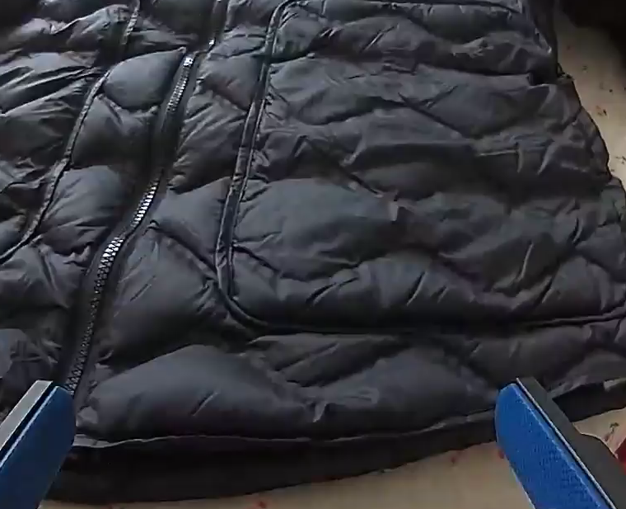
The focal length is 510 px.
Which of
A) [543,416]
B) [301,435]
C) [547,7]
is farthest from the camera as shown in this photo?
[547,7]

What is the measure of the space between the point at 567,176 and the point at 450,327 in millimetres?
129

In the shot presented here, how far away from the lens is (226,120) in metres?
0.29

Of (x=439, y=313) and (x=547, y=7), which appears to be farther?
(x=547, y=7)

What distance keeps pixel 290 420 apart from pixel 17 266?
14.9 centimetres

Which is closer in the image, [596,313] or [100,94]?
[596,313]

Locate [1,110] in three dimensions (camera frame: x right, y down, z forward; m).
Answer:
(-0.213, -0.097, 0.292)

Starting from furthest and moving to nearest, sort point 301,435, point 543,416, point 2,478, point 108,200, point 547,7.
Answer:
point 547,7
point 108,200
point 301,435
point 543,416
point 2,478

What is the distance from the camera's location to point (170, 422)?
177mm

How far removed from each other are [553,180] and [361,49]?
157 mm

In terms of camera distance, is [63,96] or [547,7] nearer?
[63,96]

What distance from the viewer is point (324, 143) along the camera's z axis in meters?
0.27

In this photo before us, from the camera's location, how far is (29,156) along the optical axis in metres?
0.27

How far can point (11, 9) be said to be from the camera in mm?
355

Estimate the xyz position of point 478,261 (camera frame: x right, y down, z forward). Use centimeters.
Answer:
(7.8, 0.4, 23.0)

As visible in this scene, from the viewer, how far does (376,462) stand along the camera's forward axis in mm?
195

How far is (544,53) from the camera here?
327mm

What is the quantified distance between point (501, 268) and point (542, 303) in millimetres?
26

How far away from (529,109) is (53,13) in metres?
0.38

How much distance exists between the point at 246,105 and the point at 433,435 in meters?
0.21

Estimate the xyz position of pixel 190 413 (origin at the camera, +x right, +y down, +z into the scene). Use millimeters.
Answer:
(-45, 59, 178)

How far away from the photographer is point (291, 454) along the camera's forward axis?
190 mm

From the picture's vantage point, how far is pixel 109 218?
0.25m
